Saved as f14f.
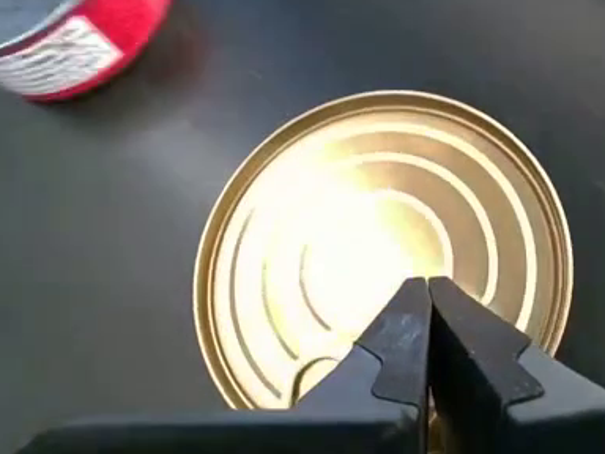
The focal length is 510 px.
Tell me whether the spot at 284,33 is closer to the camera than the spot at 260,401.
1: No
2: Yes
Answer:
1
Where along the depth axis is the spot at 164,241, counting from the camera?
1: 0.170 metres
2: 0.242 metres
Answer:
1
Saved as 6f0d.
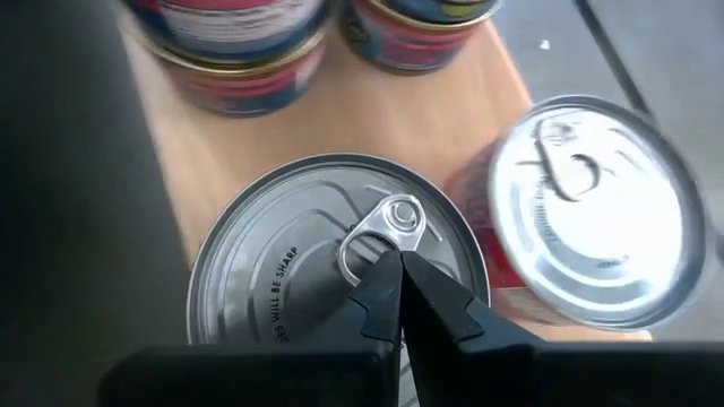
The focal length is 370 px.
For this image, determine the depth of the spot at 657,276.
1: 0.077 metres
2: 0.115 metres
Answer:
2
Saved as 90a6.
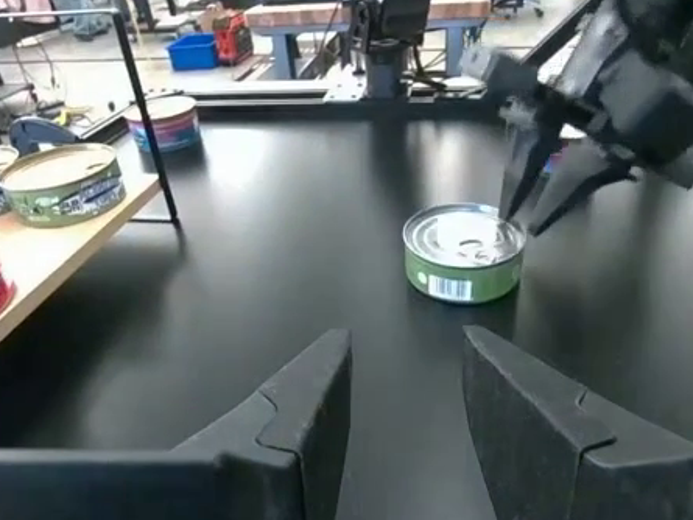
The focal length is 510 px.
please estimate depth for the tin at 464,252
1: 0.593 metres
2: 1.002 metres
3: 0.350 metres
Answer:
3
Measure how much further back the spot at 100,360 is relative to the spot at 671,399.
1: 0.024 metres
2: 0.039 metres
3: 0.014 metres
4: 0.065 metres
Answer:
4
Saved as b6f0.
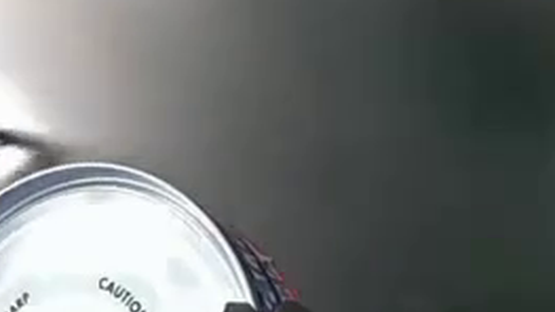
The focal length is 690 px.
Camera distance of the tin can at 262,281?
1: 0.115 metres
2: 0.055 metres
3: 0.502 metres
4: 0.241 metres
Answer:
1
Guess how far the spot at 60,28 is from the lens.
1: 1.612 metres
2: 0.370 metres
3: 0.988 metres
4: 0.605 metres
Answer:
2
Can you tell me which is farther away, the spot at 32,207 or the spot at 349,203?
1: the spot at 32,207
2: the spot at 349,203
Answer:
2
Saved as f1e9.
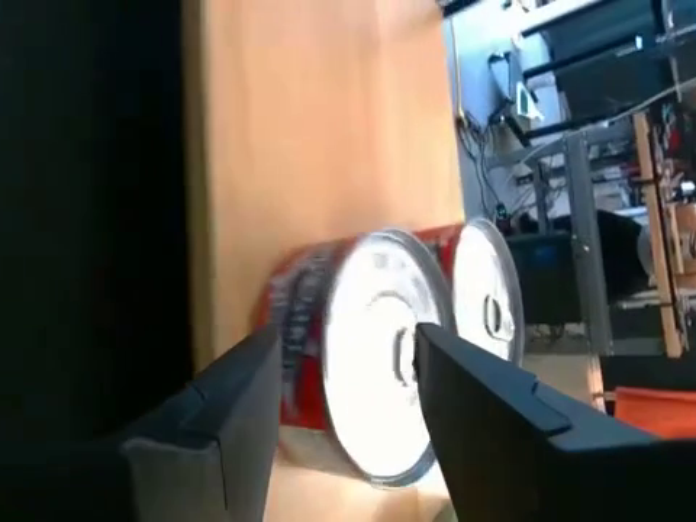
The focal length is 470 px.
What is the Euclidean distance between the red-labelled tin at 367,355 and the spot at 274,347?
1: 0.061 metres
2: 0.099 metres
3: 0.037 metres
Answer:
1
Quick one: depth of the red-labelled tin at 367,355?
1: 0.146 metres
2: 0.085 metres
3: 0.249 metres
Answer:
1
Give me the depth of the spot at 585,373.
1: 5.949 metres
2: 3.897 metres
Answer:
2
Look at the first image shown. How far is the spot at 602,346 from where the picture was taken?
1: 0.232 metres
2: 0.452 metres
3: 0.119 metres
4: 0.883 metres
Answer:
3
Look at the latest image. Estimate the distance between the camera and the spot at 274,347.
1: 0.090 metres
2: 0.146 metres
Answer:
1
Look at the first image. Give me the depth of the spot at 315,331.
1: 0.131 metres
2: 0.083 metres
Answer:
1
